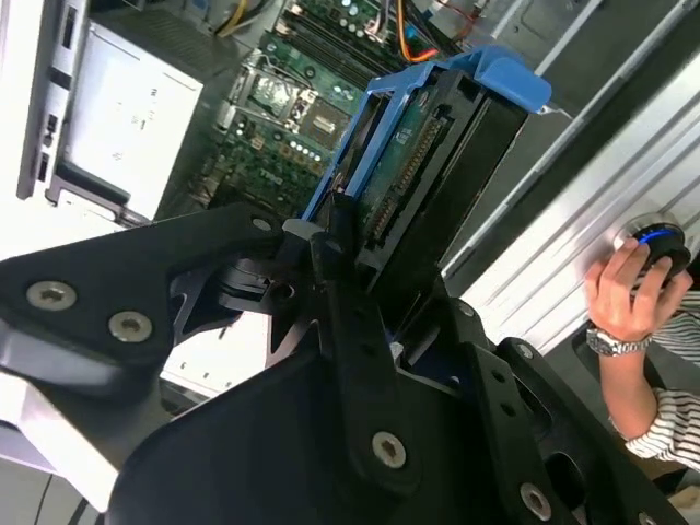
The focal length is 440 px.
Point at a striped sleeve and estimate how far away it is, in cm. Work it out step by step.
Position in the image: (672, 440)
Endpoints: (662, 459), (678, 390)
Size in the image = √((678 − 662)² + (459 − 390)²) = 71 px
Physical size ≈ 11.5 cm
Depth = focal length × physical size ÷ size in the image = 440 × 11.5 ÷ 71 = 71.3 cm
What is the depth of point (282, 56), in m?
0.420
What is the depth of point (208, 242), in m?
0.096
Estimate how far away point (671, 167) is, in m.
0.478
